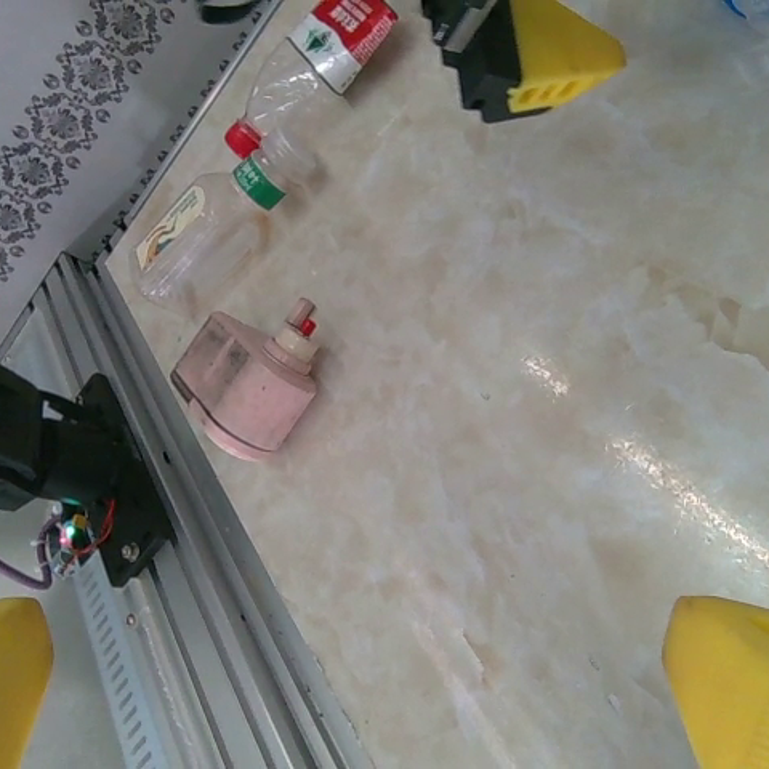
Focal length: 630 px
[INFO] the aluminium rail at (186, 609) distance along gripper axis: 0.259 m
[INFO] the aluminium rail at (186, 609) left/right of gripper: left
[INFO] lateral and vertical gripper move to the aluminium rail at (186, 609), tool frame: left 0.116 m, down 0.254 m
